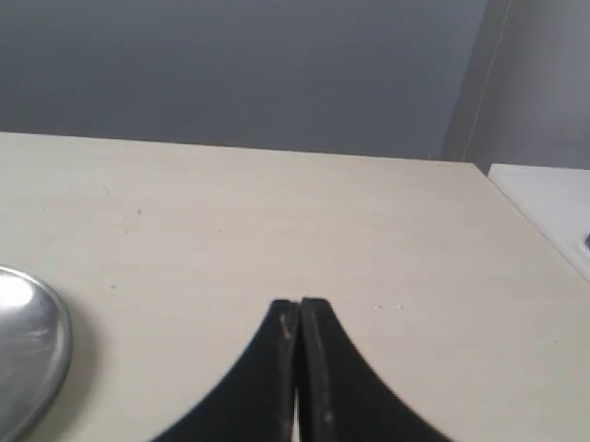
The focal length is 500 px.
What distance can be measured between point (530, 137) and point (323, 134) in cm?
43.6

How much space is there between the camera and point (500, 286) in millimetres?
477

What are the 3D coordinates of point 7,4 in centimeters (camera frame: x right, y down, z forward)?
(-42.3, -31.9, 74.5)

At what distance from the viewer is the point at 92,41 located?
79.1 centimetres

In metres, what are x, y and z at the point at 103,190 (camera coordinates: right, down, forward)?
(-0.202, -0.032, 0.540)

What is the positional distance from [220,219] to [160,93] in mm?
423

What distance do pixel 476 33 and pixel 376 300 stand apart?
0.659 m

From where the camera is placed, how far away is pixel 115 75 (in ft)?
2.698

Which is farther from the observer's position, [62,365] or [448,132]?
[448,132]

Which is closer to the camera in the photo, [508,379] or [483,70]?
[508,379]

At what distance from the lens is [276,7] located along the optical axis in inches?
31.89

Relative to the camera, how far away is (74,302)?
15.51 inches

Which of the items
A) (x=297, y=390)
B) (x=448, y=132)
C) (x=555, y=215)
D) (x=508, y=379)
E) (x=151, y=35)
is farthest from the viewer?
(x=448, y=132)

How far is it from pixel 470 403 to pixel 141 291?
0.262m

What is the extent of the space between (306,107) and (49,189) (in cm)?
50.1

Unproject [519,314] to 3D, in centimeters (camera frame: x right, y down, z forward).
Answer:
(19.7, 8.2, 44.6)

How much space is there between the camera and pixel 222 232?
1.638 ft

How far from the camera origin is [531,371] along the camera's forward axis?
38.9cm

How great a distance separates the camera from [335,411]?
73mm

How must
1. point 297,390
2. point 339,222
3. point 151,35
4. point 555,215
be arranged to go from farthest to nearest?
point 151,35
point 555,215
point 339,222
point 297,390

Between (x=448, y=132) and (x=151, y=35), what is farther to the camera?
(x=448, y=132)

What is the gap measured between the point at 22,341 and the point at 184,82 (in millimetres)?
590

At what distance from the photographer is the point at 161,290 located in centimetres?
41.7
